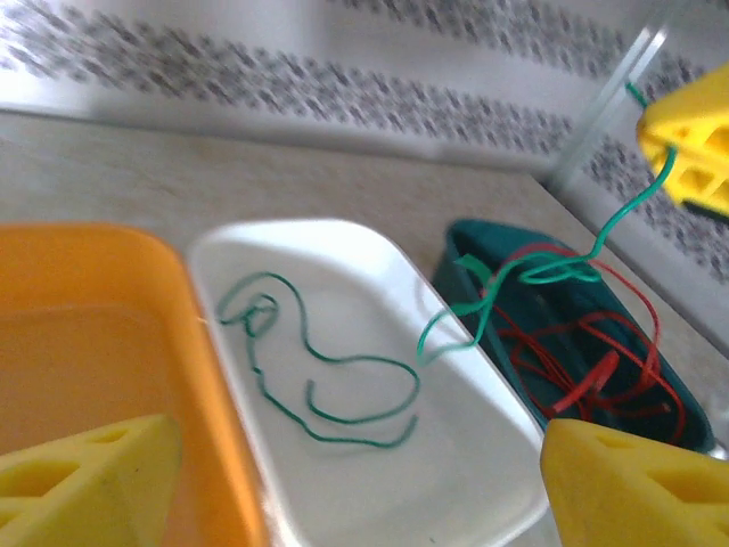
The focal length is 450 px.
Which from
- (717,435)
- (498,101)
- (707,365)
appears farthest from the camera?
(498,101)

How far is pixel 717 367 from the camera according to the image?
50.2 centimetres

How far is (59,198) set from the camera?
370 mm

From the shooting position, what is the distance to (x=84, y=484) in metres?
0.065

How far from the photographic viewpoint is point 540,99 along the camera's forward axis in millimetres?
682

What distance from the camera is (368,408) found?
311mm

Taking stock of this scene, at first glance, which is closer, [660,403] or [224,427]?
[224,427]

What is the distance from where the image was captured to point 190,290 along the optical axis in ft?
0.839

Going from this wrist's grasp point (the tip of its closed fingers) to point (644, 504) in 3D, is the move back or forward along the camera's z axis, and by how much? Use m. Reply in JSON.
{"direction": "back", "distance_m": 0.031}

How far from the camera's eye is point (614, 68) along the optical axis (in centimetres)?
68.9

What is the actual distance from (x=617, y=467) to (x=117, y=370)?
0.275 m

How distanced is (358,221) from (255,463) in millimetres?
328

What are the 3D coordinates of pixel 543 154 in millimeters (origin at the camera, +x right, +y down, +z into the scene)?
(322, -212, 768)

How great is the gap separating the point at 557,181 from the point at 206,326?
735mm

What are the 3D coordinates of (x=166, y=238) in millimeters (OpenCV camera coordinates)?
(-160, -32, 375)

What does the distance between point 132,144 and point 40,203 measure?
0.428 ft

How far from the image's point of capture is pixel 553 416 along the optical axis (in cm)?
35.7

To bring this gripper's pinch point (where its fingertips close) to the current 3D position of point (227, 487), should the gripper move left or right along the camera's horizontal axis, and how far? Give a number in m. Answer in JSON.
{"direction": "left", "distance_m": 0.060}

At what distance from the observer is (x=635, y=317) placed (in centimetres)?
52.5

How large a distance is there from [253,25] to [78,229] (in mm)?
325

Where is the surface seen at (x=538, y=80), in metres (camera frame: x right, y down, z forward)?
(0.268, -0.291, 0.658)

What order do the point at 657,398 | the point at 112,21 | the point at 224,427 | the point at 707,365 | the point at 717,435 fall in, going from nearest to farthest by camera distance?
the point at 224,427 → the point at 657,398 → the point at 717,435 → the point at 112,21 → the point at 707,365

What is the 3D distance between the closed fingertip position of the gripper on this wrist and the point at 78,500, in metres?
0.051

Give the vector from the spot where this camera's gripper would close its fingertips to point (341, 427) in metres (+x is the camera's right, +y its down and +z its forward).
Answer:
(-0.011, 0.064, 0.199)

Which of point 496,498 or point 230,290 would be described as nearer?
point 496,498

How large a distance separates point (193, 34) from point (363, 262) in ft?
1.014

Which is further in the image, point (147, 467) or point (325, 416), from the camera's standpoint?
point (325, 416)
